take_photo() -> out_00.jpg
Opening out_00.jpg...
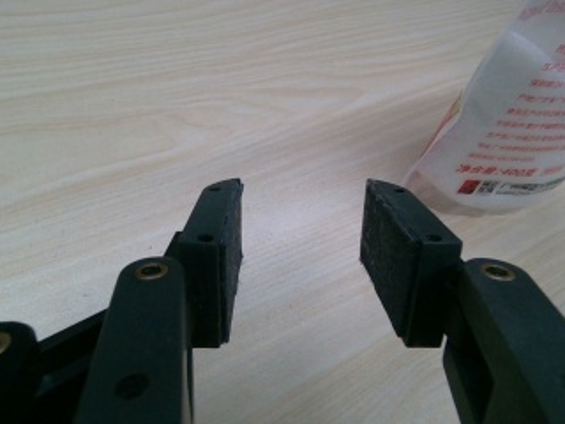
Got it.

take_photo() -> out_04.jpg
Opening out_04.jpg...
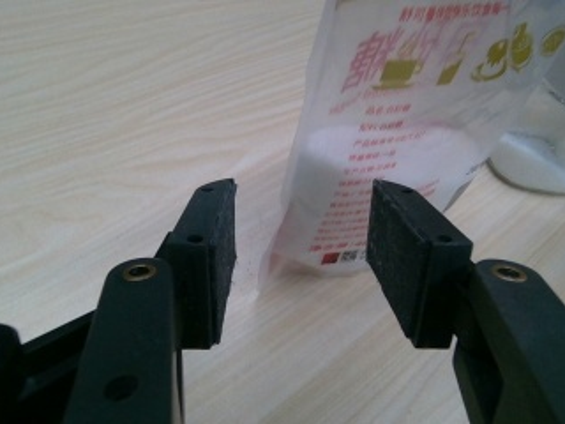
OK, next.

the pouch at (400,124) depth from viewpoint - 0.116 m
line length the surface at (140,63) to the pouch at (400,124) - 0.240 m
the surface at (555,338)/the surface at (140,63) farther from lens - the surface at (140,63)
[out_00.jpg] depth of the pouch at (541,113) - 0.136 m
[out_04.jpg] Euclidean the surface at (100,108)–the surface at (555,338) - 0.266 m
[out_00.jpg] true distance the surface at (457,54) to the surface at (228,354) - 0.285 m
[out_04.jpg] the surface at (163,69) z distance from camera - 0.287 m
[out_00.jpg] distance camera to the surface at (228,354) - 0.137 m
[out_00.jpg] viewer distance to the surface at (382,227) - 0.097 m
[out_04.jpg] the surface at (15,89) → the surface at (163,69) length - 0.098 m
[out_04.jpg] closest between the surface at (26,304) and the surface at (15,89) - the surface at (26,304)
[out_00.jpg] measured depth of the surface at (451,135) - 0.147 m
